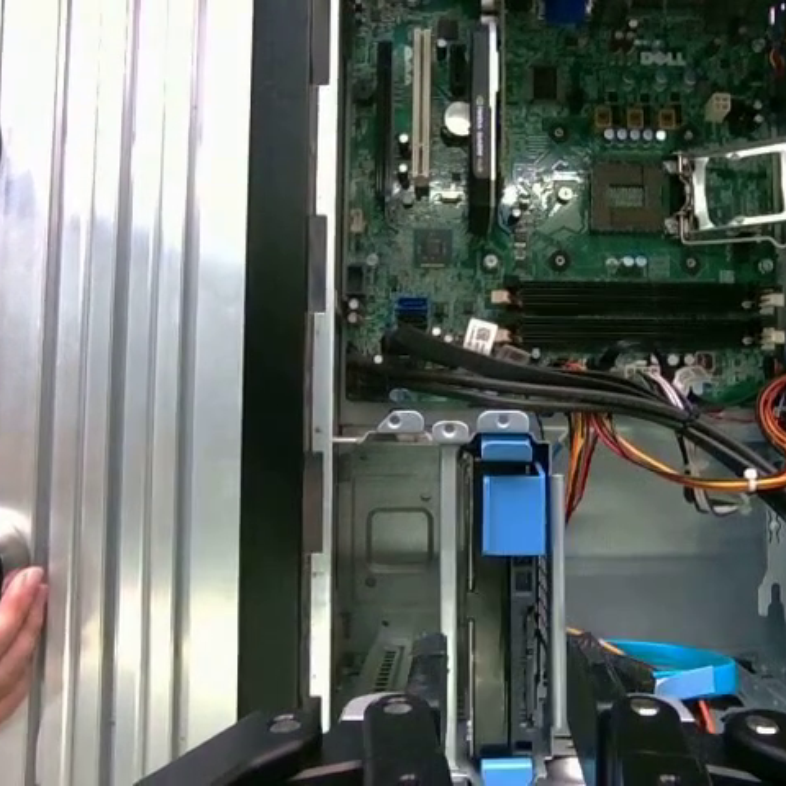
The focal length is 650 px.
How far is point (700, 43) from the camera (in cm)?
37.4
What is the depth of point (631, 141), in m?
0.37
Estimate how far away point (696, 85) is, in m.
0.37
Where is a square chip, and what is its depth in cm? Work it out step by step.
Position in the image: (627, 200)
Edge pixels: (591, 197), (664, 197)
Span in the image = 664 - 591 = 73 px
True span ≈ 4.1 cm
Depth = focal length · true span / span in the image = 650 · 4.1 / 73 = 36.5 cm
